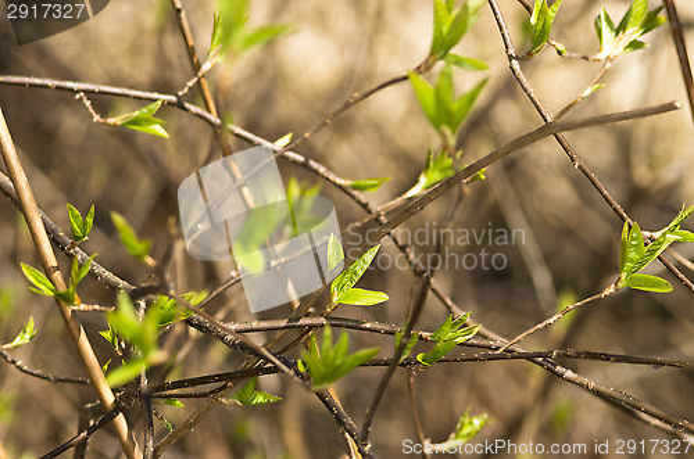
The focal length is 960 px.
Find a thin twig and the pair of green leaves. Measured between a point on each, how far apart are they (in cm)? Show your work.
Thin twig: at (558, 316), depth ~ 37.2 cm
Pair of green leaves: at (444, 101), depth ~ 28.2 cm
Difference in the image plane ~ 8.9 cm
Depth difference = 37.2 - 28.2 = 9.0 cm
Total distance = sqrt(difference in the image plane**2 + depth difference**2) = sqrt(8.9**2 + 9.0**2) = 12.7 cm
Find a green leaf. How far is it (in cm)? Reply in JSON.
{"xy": [333, 359], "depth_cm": 31.3}
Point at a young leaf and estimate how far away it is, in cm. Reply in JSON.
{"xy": [447, 339], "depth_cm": 35.8}
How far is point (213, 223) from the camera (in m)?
0.358
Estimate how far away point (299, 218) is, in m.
0.340
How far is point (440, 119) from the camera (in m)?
0.285
